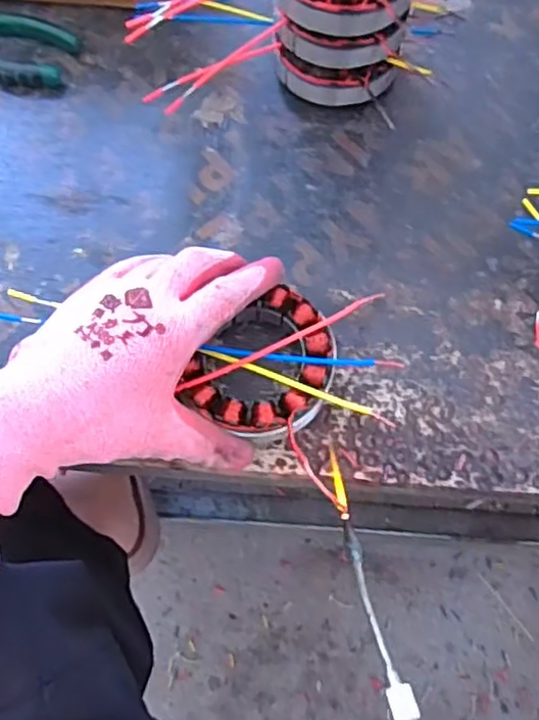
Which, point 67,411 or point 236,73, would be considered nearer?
point 67,411

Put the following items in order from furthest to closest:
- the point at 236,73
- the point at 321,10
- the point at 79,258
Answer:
1. the point at 236,73
2. the point at 79,258
3. the point at 321,10

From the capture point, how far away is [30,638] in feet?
1.07

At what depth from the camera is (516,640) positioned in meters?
0.85

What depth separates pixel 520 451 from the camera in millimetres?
371

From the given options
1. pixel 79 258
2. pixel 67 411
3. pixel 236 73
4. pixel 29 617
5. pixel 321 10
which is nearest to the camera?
pixel 67 411

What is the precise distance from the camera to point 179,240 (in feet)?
1.36

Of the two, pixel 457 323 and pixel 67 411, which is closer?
pixel 67 411

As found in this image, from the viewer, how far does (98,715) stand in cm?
36.1

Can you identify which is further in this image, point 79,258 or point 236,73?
point 236,73

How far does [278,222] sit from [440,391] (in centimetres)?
14.5

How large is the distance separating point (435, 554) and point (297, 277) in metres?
0.60

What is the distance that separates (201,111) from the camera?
447mm

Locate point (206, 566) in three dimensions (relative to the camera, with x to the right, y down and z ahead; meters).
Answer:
(-0.081, 0.265, 0.902)

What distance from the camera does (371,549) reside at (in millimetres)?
908

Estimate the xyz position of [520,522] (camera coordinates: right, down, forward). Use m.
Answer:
(0.273, 0.172, 0.743)

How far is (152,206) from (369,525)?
18.97 inches

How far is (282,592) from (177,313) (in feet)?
2.10

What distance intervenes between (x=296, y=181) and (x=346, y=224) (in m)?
0.04

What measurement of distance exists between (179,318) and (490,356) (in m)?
0.19

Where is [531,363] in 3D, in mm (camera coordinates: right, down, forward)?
(152, 0, 389)

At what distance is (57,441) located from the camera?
28.8cm

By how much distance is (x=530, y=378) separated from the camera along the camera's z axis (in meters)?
0.39
